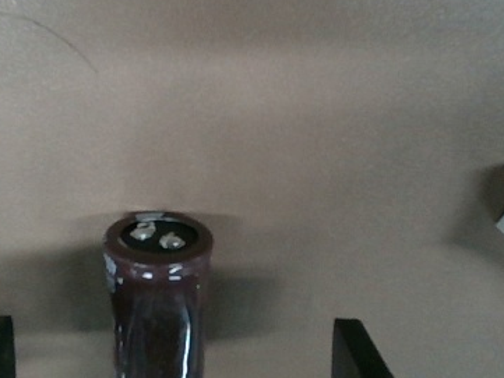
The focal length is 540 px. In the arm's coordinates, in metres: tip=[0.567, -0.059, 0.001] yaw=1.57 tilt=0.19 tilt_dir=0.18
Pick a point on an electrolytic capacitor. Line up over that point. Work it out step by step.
Electrolytic capacitor: pixel (158, 334)
Where the gripper would land: (172, 348)
Gap right in the image ≈ -0.003 m
Gap up in the image ≈ 0.018 m
Image right, in the arm's axes = (cos(yaw), sin(yaw)) = (cos(1.57), sin(1.57)) = (0.001, 1.000)
Image up, in the arm's axes = (-sin(yaw), cos(yaw)) = (-1.000, 0.001)
Move = gap right × image right + gap up × image up = -0.003 × (0.001, 1.000) + 0.018 × (-1.000, 0.001) = (-0.018, -0.003) m
Target = tip + move = (0.567, -0.059) + (-0.018, -0.003) = (0.549, -0.062) m
Length of the move = √((-0.018)² + (-0.003)²) = 0.018 m
Lined up before moving (within 0.02 m)? 0.018 < 0.02, so yes
